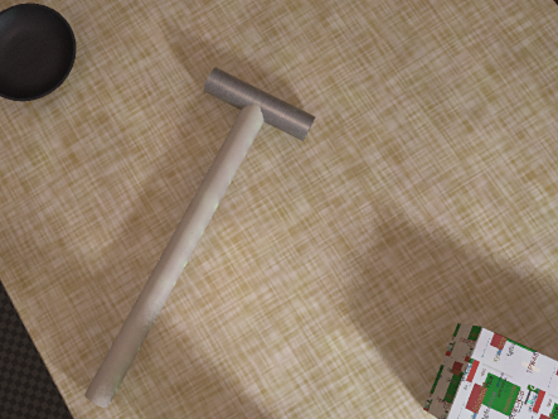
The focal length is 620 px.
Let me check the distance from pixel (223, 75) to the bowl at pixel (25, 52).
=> 21.1 centimeters.
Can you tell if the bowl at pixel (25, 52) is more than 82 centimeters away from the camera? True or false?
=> False.
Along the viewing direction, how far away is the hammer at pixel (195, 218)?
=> 58.2 centimeters.
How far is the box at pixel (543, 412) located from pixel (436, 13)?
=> 38.1 centimeters.
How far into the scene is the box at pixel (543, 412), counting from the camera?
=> 53.9 centimeters.
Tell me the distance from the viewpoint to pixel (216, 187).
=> 58.8 centimeters.
